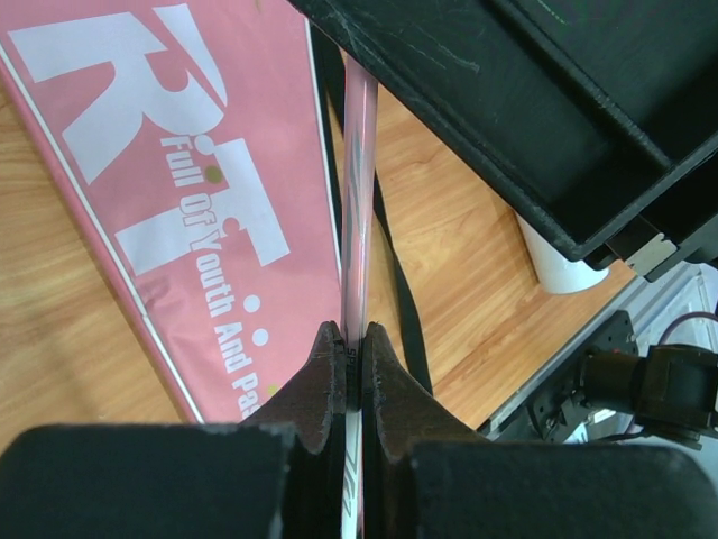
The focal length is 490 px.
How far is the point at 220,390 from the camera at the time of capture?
1.026 feet

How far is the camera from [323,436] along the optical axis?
6.7cm

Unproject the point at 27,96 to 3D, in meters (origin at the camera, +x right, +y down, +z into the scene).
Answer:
(-0.176, -0.092, 0.256)

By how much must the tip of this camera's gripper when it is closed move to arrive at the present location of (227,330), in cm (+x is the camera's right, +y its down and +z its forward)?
(-8.4, 2.1, 16.5)

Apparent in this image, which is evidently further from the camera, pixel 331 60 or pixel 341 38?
pixel 331 60

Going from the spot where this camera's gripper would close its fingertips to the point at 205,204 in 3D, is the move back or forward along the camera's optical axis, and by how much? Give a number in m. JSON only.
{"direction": "forward", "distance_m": 0.152}

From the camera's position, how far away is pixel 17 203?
0.27 meters

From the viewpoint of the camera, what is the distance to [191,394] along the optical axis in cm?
30.2

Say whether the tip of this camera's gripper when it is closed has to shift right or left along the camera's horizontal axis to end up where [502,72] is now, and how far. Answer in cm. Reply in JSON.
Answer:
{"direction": "right", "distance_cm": 2.8}

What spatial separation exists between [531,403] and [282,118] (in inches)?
14.61

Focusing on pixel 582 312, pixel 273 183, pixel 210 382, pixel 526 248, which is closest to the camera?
pixel 210 382

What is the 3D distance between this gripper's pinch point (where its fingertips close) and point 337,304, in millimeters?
214

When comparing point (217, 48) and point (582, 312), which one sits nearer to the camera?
point (217, 48)

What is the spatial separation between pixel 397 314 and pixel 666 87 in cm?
32.6

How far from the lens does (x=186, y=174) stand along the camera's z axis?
0.968 feet

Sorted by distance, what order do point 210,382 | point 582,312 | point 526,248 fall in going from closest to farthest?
point 210,382 → point 526,248 → point 582,312

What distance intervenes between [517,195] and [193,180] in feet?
0.80

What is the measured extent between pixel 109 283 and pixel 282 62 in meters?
0.19

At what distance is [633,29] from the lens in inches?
3.44

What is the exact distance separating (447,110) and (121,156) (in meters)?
0.24

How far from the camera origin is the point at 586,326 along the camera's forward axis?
554 millimetres

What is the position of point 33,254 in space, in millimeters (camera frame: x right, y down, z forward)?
(-182, -8, 269)

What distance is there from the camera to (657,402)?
0.44 metres

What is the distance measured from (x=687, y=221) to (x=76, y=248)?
0.964 feet

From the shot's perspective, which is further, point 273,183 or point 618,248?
point 273,183

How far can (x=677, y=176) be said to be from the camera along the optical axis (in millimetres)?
88

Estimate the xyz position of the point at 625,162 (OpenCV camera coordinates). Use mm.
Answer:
(52, -21, 94)
